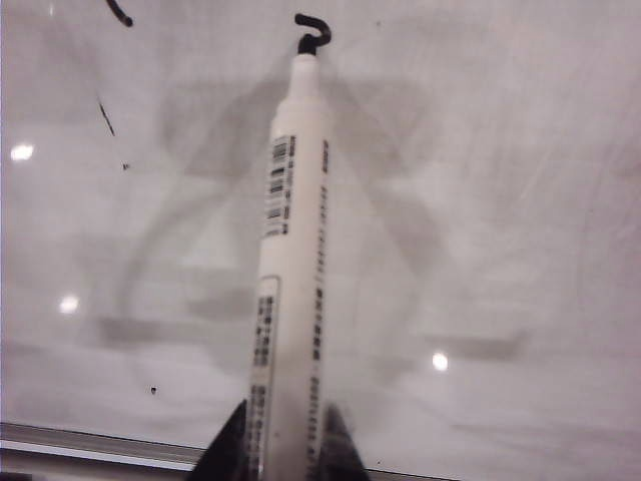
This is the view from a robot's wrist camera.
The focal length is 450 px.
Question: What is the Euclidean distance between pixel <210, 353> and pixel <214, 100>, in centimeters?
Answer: Roughly 12.3 cm.

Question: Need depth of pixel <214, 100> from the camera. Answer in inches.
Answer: Looks like 5.1 in.

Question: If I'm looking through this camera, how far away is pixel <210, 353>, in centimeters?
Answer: Somewhere near 21.0 cm.

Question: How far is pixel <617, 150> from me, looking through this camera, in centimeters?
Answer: Depth: 13.4 cm.

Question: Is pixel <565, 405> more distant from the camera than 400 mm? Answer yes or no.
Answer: no

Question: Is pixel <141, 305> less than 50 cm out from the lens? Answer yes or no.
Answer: yes

